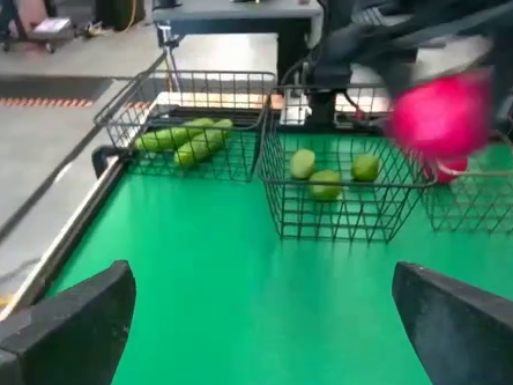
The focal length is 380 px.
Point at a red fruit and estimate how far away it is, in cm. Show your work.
Pixel: (439, 119)
Edge pixels: (439, 78), (439, 158)
Span in the image = 158 − 78 = 80 px
Actual span ≈ 5.6 cm
Distance = focal length × actual span / span in the image = 380 × 5.6 / 80 = 26.6 cm
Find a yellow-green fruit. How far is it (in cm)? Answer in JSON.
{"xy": [364, 171], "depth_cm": 63.9}
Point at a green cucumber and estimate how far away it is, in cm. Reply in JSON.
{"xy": [205, 143], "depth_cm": 71.1}
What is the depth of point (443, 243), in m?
0.54
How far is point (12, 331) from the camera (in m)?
0.07
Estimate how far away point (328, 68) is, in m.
0.67
